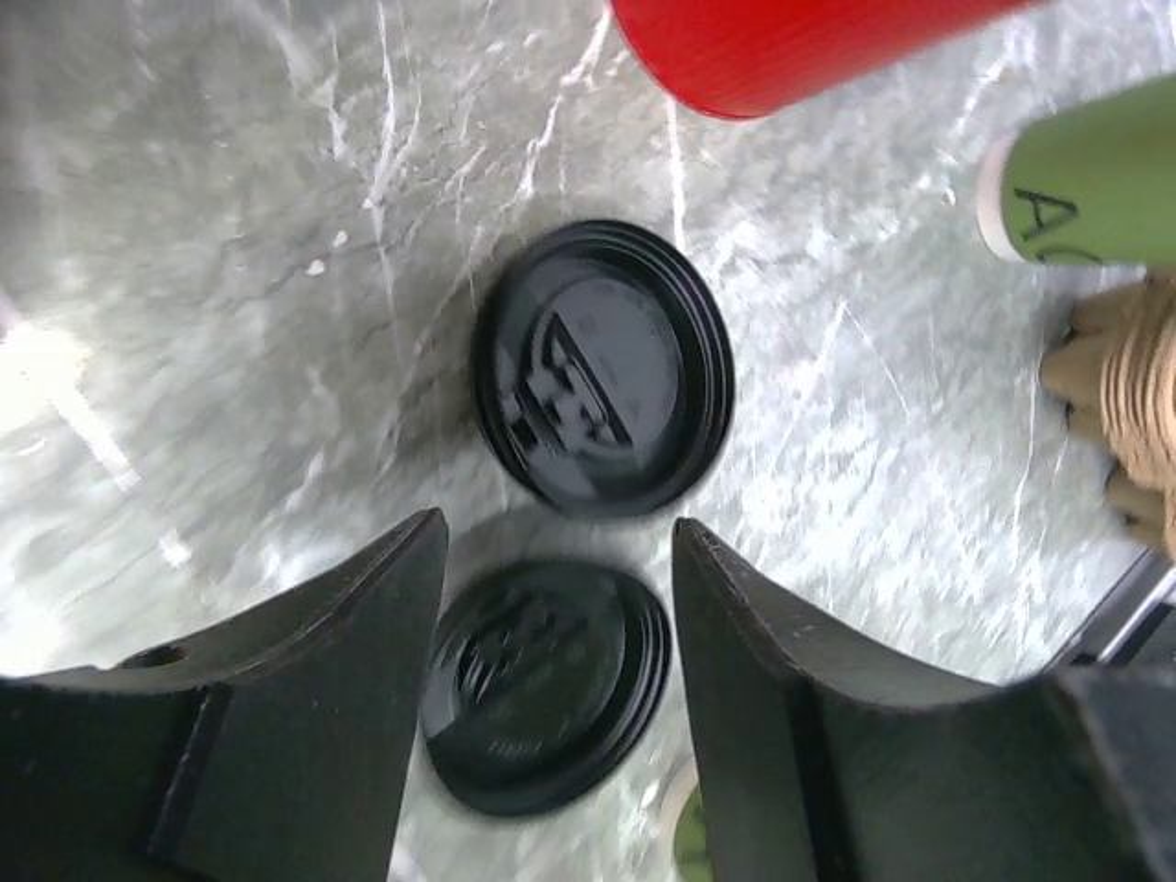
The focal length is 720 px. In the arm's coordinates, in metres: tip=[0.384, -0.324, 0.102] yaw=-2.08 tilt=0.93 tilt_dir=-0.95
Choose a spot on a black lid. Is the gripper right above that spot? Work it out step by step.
Black lid: at (601, 368)
Going straight down, the gripper lands at: (430, 483)
Error right in the picture ≈ 0.051 m
Error up in the picture ≈ 0.036 m
Picture right, in the arm's axes = (cos(yaw), sin(yaw)) = (cos(-2.08), sin(-2.08)) = (-0.487, -0.873)
Picture up, in the arm's axes = (-sin(yaw), cos(yaw)) = (0.873, -0.487)
Move = error right * picture right + error up * picture up = 0.051 * (-0.487, -0.873) + 0.036 * (0.873, -0.487) = (0.007, -0.062) m
New position = tip + move = (0.384, -0.324) + (0.007, -0.062) = (0.391, -0.386) m
Length of the move = sqrt(0.007^2 + (-0.062)^2) = 0.062 m
Lined up (within 0.02 m)? 0.062 >= 0.02, so no
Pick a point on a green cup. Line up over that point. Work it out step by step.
Green cup: at (1079, 184)
Going straight down, the gripper lands at: (430, 483)
Error right in the picture ≈ 0.256 m
Error up in the picture ≈ 0.116 m
Picture right, in the arm's axes = (cos(yaw), sin(yaw)) = (cos(-2.08), sin(-2.08)) = (-0.487, -0.873)
Picture up, in the arm's axes = (-sin(yaw), cos(yaw)) = (0.873, -0.487)
Move = error right * picture right + error up * picture up = 0.256 * (-0.487, -0.873) + 0.116 * (0.873, -0.487) = (-0.023, -0.280) m
New position = tip + move = (0.384, -0.324) + (-0.023, -0.280) = (0.361, -0.604) m
Length of the move = sqrt((-0.023)^2 + (-0.280)^2) = 0.281 m
Lined up to begin with (within 0.02 m)? 0.281 >= 0.02, so no
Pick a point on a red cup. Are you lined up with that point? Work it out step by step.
Red cup: at (737, 59)
Going straight down, the gripper lands at: (430, 483)
Error right in the picture ≈ 0.085 m
Error up in the picture ≈ 0.132 m
Picture right, in the arm's axes = (cos(yaw), sin(yaw)) = (cos(-2.08), sin(-2.08)) = (-0.487, -0.873)
Picture up, in the arm's axes = (-sin(yaw), cos(yaw)) = (0.873, -0.487)
Move = error right * picture right + error up * picture up = 0.085 * (-0.487, -0.873) + 0.132 * (0.873, -0.487) = (0.074, -0.138) m
New position = tip + move = (0.384, -0.324) + (0.074, -0.138) = (0.458, -0.462) m
Length of the move = sqrt(0.074^2 + (-0.138)^2) = 0.157 m
Lined up (within 0.02 m)? 0.157 >= 0.02, so no
